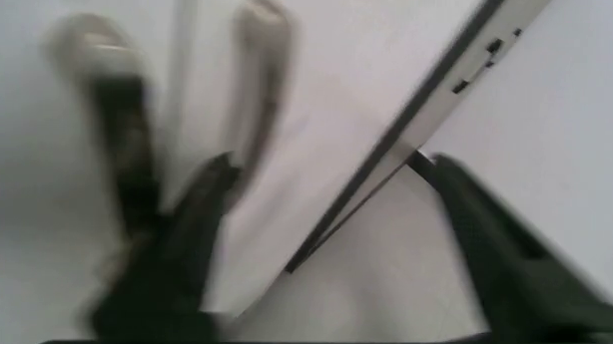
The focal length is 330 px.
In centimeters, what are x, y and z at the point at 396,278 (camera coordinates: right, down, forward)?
(29.2, 34.6, 104.4)

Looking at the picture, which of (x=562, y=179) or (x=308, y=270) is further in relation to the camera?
(x=562, y=179)

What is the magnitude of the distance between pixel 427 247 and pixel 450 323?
0.878 ft

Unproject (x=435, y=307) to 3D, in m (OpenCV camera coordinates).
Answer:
(0.415, 0.437, 1.032)

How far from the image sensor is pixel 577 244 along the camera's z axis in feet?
3.810

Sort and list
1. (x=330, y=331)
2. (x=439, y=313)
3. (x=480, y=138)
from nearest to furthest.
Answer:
1. (x=330, y=331)
2. (x=439, y=313)
3. (x=480, y=138)

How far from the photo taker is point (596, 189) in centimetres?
107.3

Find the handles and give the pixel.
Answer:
[258, 60]

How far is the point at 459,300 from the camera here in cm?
108.6

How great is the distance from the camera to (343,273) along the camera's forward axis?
0.993 m

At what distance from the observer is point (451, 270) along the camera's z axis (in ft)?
3.808

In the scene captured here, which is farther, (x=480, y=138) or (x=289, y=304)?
(x=480, y=138)

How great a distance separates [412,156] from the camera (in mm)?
1413

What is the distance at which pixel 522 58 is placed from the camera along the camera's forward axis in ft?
3.466

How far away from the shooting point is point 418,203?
132.8cm

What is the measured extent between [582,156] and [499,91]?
1.112ft

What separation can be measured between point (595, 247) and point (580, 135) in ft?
1.384

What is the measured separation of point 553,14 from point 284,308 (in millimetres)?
1167
